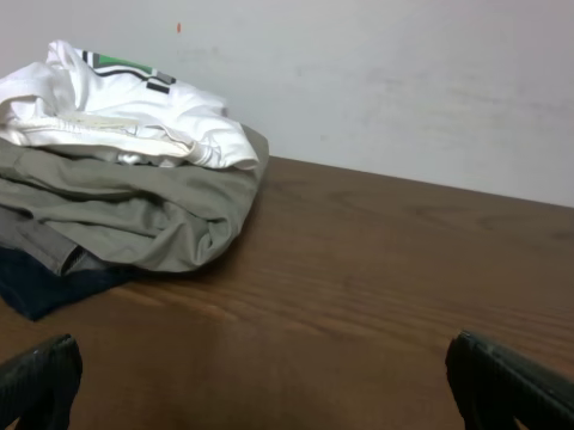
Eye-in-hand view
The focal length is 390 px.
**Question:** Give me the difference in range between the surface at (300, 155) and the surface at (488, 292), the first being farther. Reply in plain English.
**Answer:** The range offset of the surface at (300, 155) beyond the surface at (488, 292) is 8.0 inches.

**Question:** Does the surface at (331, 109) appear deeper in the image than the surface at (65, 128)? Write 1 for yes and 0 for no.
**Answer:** 1

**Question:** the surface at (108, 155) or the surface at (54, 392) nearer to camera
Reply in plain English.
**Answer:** Checking the surface at (108, 155) against the surface at (54, 392), the one with less depth is the surface at (54, 392).

